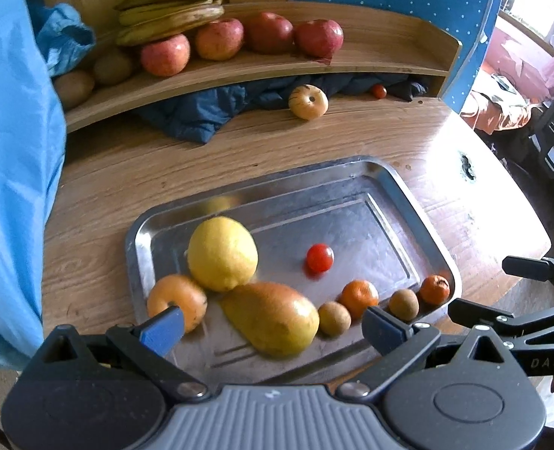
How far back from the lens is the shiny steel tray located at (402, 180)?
32.3 cm.
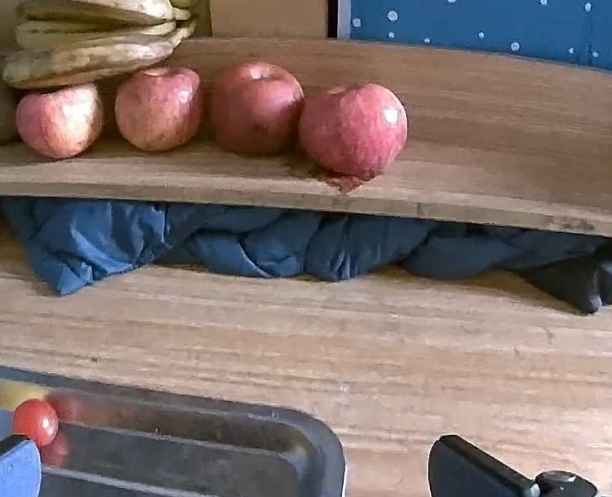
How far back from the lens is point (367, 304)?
38.8 cm.
